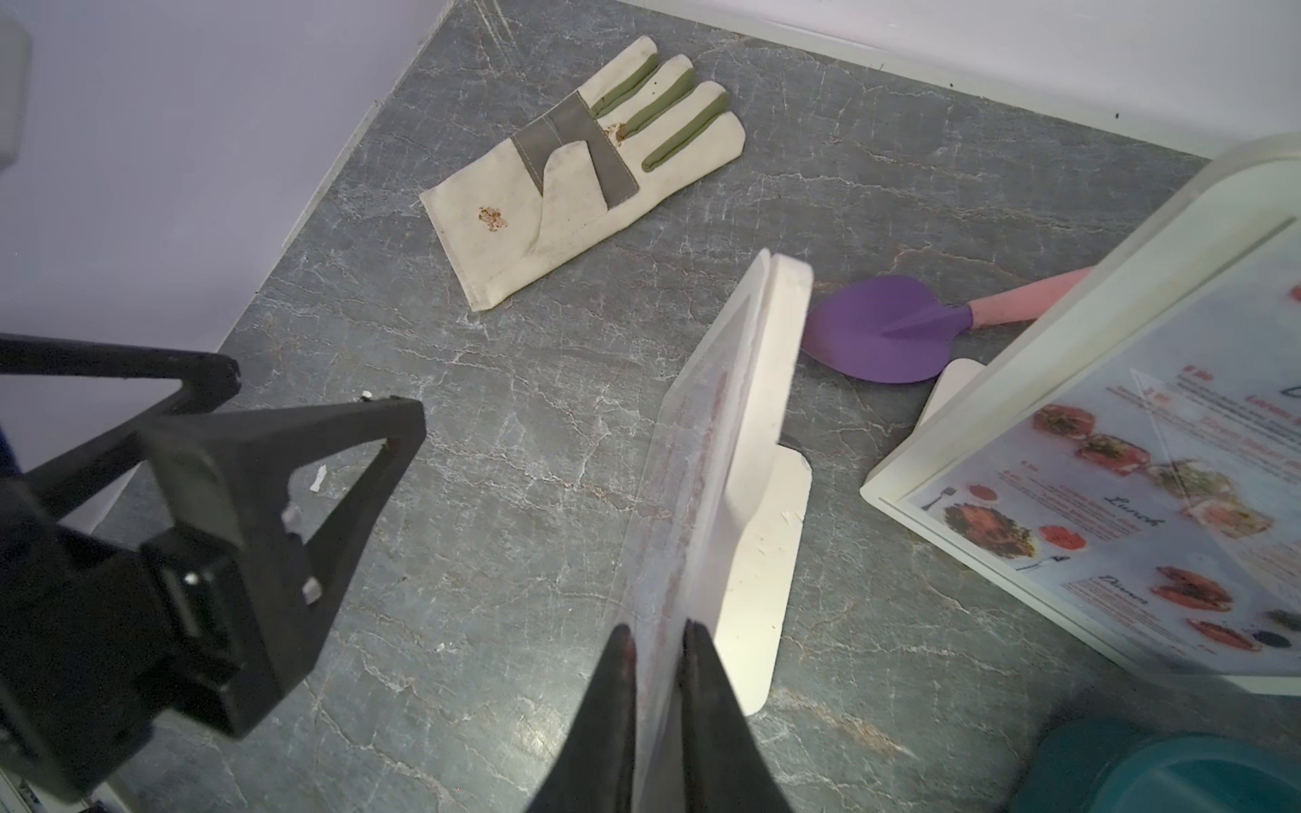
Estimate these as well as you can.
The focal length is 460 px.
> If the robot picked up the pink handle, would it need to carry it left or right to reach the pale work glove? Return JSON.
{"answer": "left"}
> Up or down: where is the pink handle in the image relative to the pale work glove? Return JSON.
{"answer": "down"}
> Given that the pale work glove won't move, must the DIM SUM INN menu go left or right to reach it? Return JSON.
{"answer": "left"}
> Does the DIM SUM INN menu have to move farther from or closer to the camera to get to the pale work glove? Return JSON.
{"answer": "farther"}
